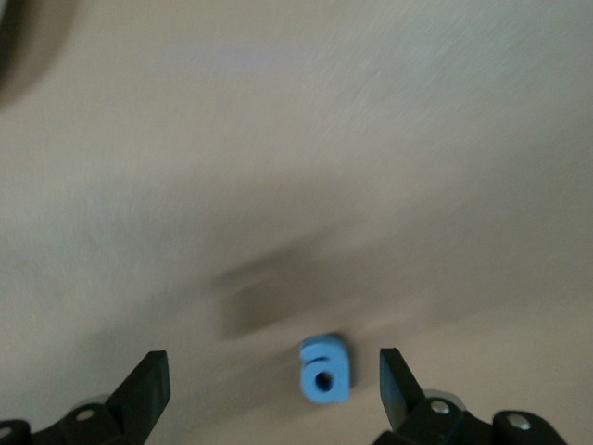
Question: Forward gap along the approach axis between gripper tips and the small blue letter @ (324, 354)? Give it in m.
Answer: 0.010 m in the pointing direction.

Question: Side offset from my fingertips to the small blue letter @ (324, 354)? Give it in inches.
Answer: Roughly 0.9 in right.

